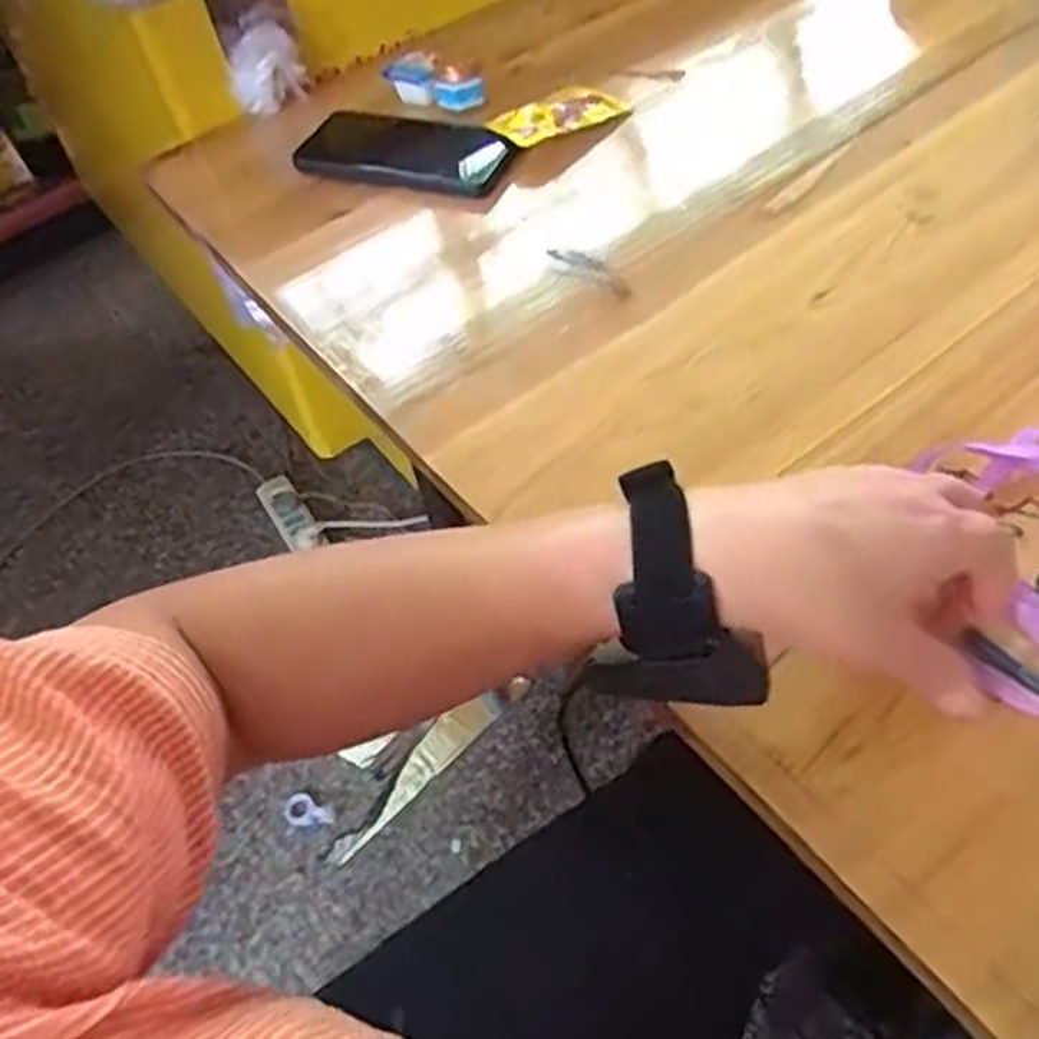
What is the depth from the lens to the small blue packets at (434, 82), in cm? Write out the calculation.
Edge pixels: (382, 74), (486, 92)
True size parallel to the image plane ≈ 8.4 cm
Size in the image = sqrt((486 - 382)^2 + (92 - 74)^2) = 106 px
Focal length ≈ 920 px
Distance = focal length * true size / size in the image = 920 * 8.4 / 106 = 72.9 cm
